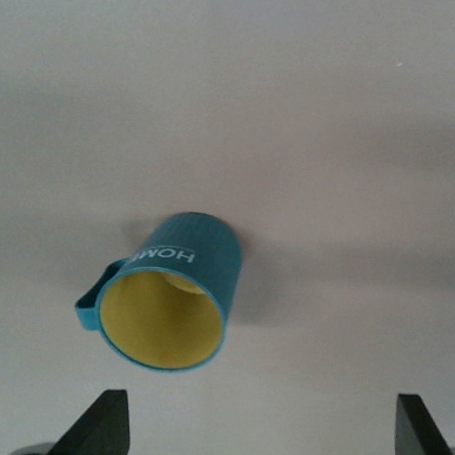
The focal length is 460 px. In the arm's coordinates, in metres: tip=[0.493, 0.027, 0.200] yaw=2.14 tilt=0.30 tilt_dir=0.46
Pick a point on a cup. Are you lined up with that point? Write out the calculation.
Cup: pixel (159, 303)
Spot straight below the gripper: (288, 206)
Error right in the picture ≈ -0.102 m
Error up in the picture ≈ -0.070 m
Picture right, in the arm's axes = (cos(yaw), sin(yaw)) = (cos(2.14), sin(2.14)) = (-0.539, 0.842)
Picture up, in the arm's axes = (-sin(yaw), cos(yaw)) = (-0.842, -0.539)
Move = error right × picture right + error up × picture up = -0.102 × (-0.539, 0.842) + (-0.070) × (-0.842, -0.539) = (0.114, -0.048) m
New position = tip + move = (0.493, 0.027) + (0.114, -0.048) = (0.607, -0.021) m
Length of the move = √(0.114² + (-0.048)²) = 0.124 m
Lined up (within 0.02 m)? 0.124 ≥ 0.02, so no
